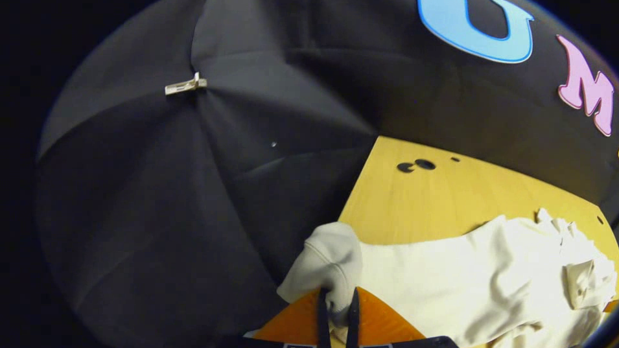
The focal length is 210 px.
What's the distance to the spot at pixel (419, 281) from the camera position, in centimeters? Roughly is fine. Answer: The camera is 16 cm from the spot at pixel (419, 281).
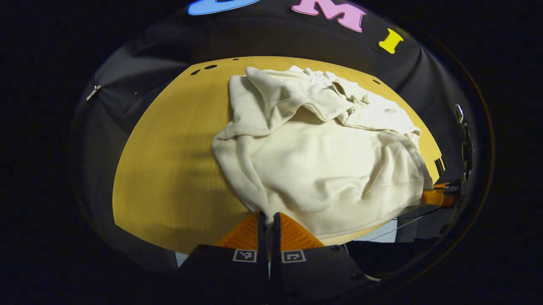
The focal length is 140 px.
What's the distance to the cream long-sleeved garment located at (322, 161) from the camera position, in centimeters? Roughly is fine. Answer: The camera is 18 cm from the cream long-sleeved garment located at (322, 161).
